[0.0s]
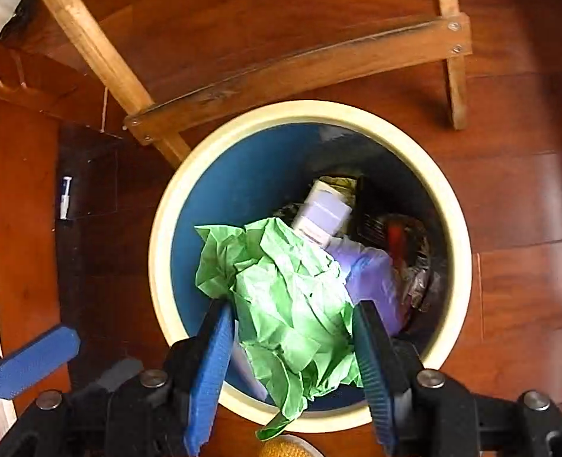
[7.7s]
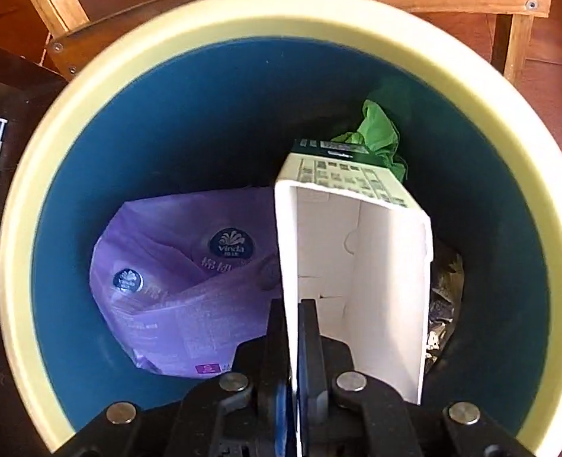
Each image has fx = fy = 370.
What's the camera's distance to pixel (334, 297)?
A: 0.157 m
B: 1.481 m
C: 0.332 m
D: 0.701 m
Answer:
A
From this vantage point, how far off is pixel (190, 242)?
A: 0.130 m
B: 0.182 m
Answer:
B
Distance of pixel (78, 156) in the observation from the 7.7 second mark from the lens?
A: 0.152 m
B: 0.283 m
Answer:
A
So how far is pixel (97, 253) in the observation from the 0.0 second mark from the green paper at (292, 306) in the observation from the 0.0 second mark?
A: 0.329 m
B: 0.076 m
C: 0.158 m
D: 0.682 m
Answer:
D
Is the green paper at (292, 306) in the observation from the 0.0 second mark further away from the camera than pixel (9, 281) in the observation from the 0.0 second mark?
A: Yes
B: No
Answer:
B
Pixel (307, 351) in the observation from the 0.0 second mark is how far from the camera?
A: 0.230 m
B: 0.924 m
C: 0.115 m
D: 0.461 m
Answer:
C
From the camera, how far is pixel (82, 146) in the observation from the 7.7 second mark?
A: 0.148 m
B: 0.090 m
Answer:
A
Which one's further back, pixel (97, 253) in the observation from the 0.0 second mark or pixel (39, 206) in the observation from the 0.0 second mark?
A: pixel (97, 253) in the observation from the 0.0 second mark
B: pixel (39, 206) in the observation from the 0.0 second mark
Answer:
A
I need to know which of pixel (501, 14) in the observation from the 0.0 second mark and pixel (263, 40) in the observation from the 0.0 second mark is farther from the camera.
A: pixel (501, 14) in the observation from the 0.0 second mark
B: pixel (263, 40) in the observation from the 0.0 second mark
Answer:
B
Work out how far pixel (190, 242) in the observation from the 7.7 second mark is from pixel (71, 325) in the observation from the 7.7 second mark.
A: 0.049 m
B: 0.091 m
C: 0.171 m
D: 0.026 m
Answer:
B
